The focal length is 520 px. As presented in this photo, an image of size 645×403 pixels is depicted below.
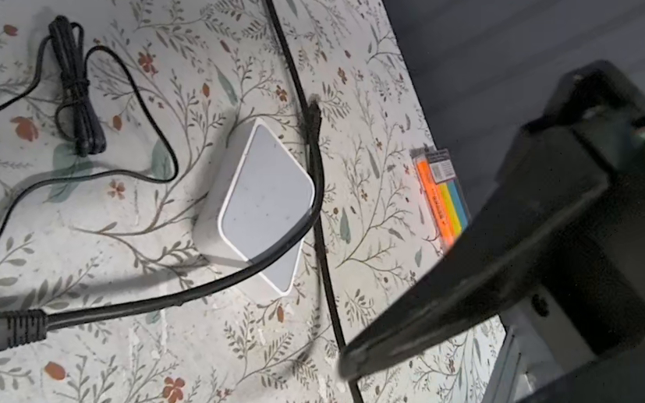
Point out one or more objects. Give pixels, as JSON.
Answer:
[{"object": "bundled cord", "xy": [72, 91]}, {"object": "cable", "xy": [333, 309]}]

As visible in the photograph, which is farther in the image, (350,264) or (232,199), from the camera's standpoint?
(350,264)

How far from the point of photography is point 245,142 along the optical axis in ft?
1.152

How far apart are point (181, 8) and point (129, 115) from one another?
10.6 cm

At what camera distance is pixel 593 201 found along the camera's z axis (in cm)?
13.4

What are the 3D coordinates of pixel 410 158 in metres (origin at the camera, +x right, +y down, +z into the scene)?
(0.108, -0.046, 0.646)

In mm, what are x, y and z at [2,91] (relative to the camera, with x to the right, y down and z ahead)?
(-146, -46, 246)

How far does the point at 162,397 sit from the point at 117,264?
0.067 metres

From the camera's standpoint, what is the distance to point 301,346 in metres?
0.363

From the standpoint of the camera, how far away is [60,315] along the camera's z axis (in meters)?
0.219

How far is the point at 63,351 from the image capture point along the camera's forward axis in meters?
0.229

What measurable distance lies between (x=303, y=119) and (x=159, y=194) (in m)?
0.187

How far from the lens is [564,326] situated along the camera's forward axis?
15.9 centimetres

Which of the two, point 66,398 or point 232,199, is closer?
point 66,398

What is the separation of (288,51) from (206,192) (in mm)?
182

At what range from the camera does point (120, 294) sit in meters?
0.262

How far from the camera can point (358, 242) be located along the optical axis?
1.566 feet

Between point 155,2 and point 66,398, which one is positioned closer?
point 66,398
